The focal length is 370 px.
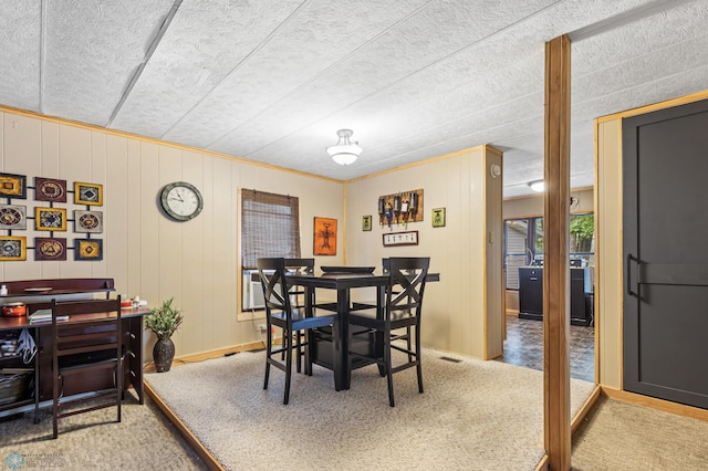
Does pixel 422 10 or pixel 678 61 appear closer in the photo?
pixel 422 10

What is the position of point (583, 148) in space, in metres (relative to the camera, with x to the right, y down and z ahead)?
(2.55, -0.96, 4.08)

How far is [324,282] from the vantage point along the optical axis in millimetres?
2730

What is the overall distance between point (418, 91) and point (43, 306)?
3.34 m

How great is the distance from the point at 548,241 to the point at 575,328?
466 cm

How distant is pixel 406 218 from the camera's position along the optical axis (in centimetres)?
476

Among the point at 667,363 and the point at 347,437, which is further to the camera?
the point at 667,363

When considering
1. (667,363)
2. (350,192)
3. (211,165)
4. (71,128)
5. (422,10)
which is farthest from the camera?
(350,192)

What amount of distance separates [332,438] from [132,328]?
187 centimetres

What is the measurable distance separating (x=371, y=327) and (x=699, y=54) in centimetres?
274

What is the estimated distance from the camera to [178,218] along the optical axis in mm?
3914

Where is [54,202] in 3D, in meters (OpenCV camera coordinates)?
(-2.60, -0.28, 3.20)

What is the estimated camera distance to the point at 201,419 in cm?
245

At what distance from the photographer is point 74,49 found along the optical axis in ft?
7.04

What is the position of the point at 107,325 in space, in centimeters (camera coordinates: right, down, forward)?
(-187, 68, 279)

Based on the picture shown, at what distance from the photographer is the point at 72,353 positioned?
2.36 m

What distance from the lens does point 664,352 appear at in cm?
278

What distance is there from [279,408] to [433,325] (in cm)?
232

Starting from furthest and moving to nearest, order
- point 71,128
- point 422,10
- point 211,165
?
point 211,165 > point 71,128 > point 422,10

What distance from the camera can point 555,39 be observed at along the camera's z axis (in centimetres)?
204

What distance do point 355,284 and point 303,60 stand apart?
157cm

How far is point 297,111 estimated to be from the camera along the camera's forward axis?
3066 millimetres

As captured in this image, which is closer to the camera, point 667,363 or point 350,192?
point 667,363
